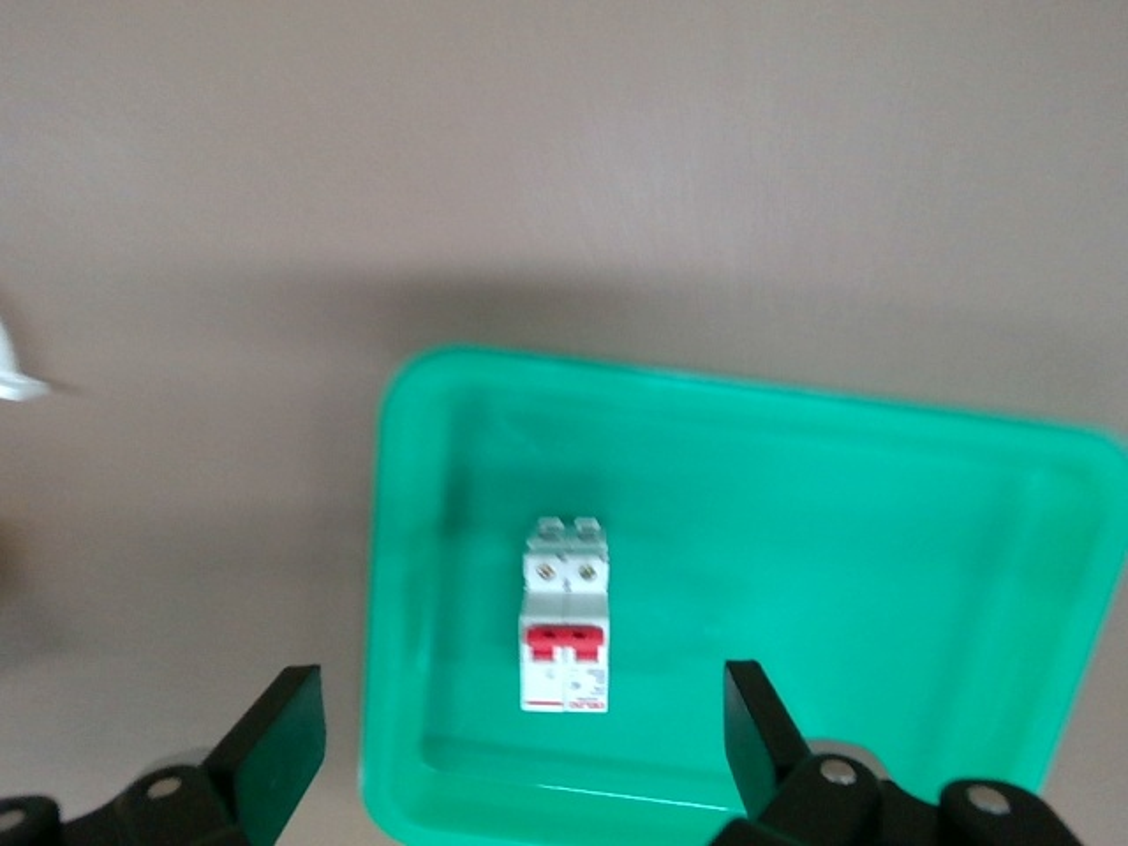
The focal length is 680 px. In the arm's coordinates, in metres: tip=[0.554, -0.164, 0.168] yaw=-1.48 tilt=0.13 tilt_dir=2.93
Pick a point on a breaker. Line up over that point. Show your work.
Breaker: pixel (566, 621)
Going straight down, the gripper lands at: (555, 466)
Offset right in the image ≈ 0.007 m
Offset up in the image ≈ -0.048 m
Image right, in the arm's axes = (cos(yaw), sin(yaw)) = (cos(-1.48), sin(-1.48)) = (0.091, -0.996)
Image up, in the arm's axes = (-sin(yaw), cos(yaw)) = (0.996, 0.091)
Move = offset right × image right + offset up × image up = 0.007 × (0.091, -0.996) + (-0.048) × (0.996, 0.091) = (-0.047, -0.011) m
Target = tip + move = (0.554, -0.164) + (-0.047, -0.011) = (0.507, -0.175) m
Length of the move = √((-0.047)² + (-0.011)²) = 0.048 m
Lined up before moving (within 0.02 m)? 0.048 ≥ 0.02, so no
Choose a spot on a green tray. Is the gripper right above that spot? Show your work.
Green tray: pixel (913, 563)
Going straight down, the gripper lands at: (555, 466)
Offset right in the image ≈ 0.176 m
Offset up in the image ≈ -0.051 m
Image right, in the arm's axes = (cos(yaw), sin(yaw)) = (cos(-1.48), sin(-1.48)) = (0.091, -0.996)
Image up, in the arm's axes = (-sin(yaw), cos(yaw)) = (0.996, 0.091)
Move = offset right × image right + offset up × image up = 0.176 × (0.091, -0.996) + (-0.051) × (0.996, 0.091) = (-0.035, -0.180) m
Target = tip + move = (0.554, -0.164) + (-0.035, -0.180) = (0.519, -0.344) m
Length of the move = √((-0.035)² + (-0.180)²) = 0.183 m
Lined up (within 0.02 m)? 0.183 ≥ 0.02, so no
